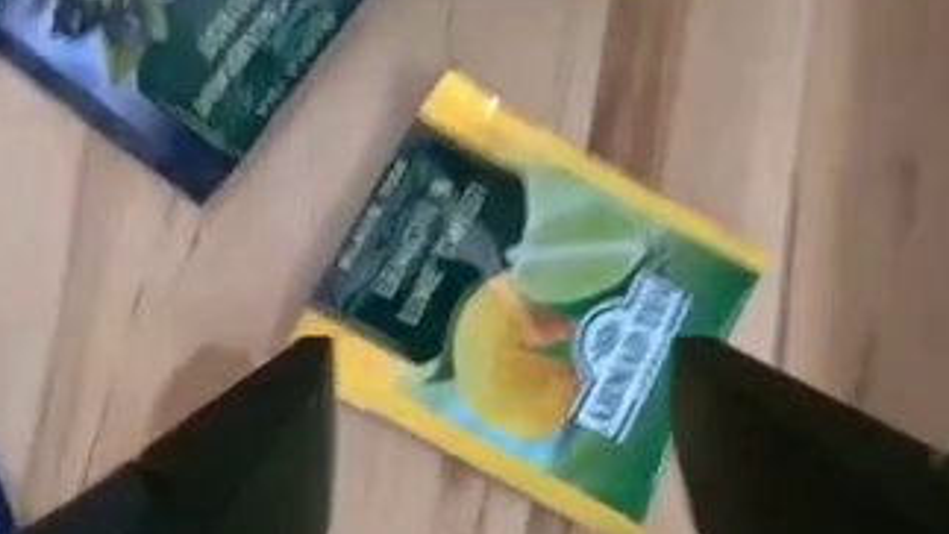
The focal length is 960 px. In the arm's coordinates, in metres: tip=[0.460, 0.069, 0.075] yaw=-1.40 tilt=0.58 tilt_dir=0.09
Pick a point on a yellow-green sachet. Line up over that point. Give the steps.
Yellow-green sachet: at (530, 303)
Spot straight below the gripper: (461, 393)
Gap right in the picture ≈ 0.013 m
Gap up in the picture ≈ 0.017 m
Picture right, in the arm's axes = (cos(yaw), sin(yaw)) = (cos(-1.40), sin(-1.40)) = (0.170, -0.985)
Picture up, in the arm's axes = (-sin(yaw), cos(yaw)) = (0.985, 0.170)
Move = gap right × picture right + gap up × picture up = 0.013 × (0.170, -0.985) + 0.017 × (0.985, 0.170) = (0.019, -0.010) m
Target = tip + move = (0.460, 0.069) + (0.019, -0.010) = (0.479, 0.059) m
Distance to move = √(0.019² + (-0.010)²) = 0.021 m
Lined up already (within 0.02 m)? 0.021 ≥ 0.02, so no
